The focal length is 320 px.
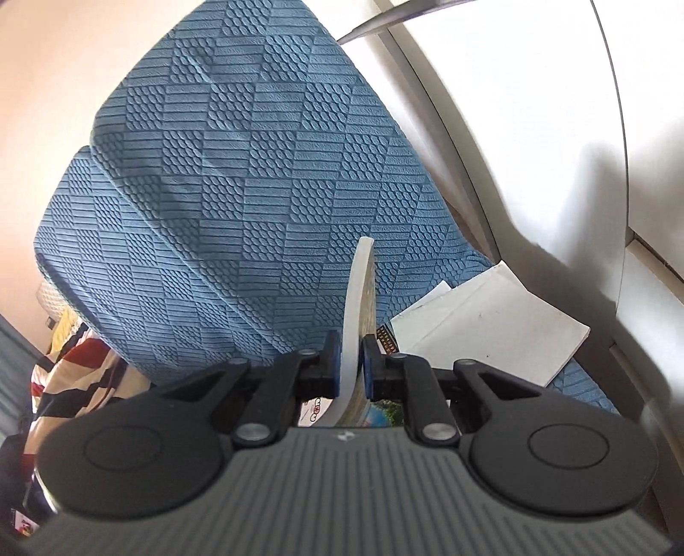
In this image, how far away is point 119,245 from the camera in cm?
38.8

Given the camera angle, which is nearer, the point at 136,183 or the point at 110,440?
the point at 110,440

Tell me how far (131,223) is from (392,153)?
1.240ft

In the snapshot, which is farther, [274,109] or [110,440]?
[274,109]

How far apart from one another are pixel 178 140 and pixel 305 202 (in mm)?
188

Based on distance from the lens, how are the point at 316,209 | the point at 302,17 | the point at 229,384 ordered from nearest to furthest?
1. the point at 229,384
2. the point at 302,17
3. the point at 316,209

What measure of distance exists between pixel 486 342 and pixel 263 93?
391 mm

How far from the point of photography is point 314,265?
1.475ft

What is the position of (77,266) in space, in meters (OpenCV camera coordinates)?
(-0.456, -0.010, 0.388)

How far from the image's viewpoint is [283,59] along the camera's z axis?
11.82 inches

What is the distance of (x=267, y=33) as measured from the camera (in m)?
0.280

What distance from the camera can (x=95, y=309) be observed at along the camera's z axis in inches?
18.05

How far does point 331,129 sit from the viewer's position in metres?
0.351

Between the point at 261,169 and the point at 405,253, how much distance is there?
0.233 metres

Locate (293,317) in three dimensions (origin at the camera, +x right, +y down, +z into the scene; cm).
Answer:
(-8.6, 7.1, 49.5)

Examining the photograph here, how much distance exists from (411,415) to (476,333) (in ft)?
1.081

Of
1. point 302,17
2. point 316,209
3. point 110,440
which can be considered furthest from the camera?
point 316,209

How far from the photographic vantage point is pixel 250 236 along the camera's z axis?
1.355 ft

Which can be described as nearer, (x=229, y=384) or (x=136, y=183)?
(x=229, y=384)

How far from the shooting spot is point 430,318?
0.416 m

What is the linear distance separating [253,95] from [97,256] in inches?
13.70

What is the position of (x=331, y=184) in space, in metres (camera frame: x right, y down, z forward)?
(-0.021, -0.111, 0.388)

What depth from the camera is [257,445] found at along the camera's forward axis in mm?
54
